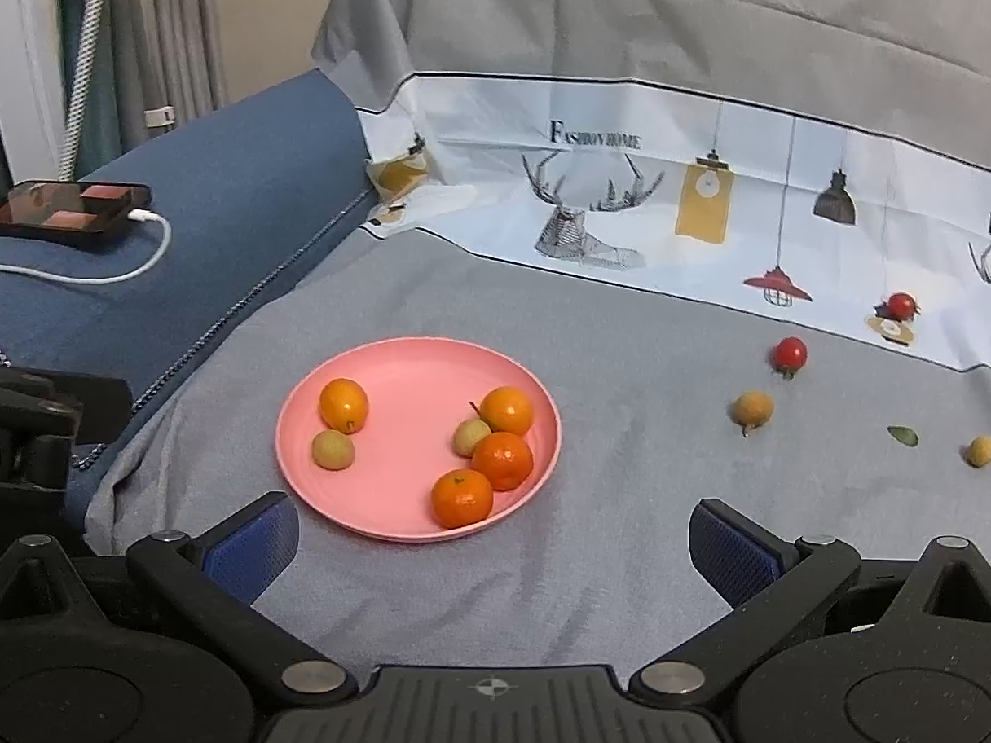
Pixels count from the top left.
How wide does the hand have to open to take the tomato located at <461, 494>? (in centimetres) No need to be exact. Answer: approximately 4 centimetres
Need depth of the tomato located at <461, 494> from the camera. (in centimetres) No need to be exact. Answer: approximately 36 centimetres
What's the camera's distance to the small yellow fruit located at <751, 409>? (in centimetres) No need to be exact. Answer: approximately 45 centimetres
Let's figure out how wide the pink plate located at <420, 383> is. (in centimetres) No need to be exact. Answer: approximately 20 centimetres
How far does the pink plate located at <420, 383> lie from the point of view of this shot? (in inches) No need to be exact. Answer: approximately 19 inches
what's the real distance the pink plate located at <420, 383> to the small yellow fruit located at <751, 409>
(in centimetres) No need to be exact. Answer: approximately 26 centimetres
